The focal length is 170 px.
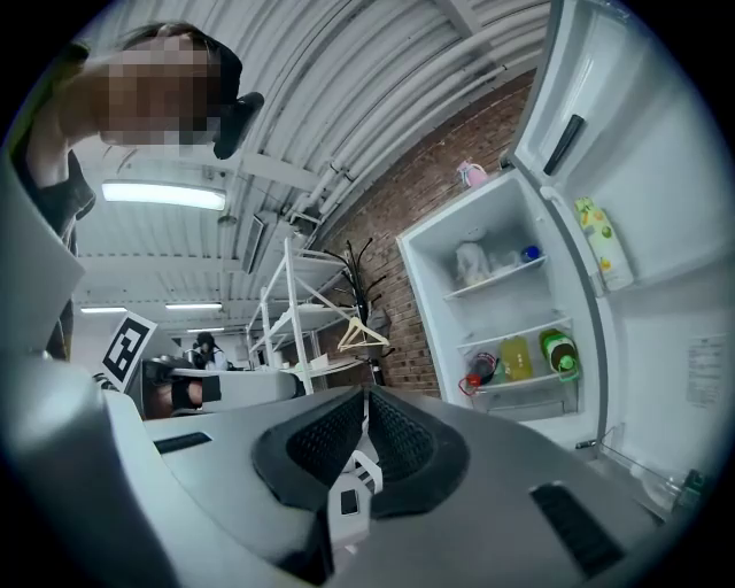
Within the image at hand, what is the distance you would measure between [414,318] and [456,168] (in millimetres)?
1130

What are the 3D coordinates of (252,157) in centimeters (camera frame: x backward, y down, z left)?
(-116.1, -126.4, 104.2)

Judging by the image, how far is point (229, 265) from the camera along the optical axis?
2.62 m

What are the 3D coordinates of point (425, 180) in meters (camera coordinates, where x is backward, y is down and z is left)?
(-1.156, -0.890, -0.448)

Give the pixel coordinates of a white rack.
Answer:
(287,310)

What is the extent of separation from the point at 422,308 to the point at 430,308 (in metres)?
0.03

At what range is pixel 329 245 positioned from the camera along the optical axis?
2106mm

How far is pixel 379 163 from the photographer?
1.38 metres

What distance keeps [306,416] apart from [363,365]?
5.904 feet

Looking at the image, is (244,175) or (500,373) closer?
(500,373)

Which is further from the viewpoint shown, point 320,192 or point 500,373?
point 320,192

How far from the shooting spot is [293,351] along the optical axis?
2.90 metres

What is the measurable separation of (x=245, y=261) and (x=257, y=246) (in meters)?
0.53

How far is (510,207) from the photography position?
1.580 feet

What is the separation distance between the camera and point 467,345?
2.010ft

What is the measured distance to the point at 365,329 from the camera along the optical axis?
2.959 feet

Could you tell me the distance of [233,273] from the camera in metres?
2.93

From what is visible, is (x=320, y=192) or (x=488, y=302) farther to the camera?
(x=320, y=192)
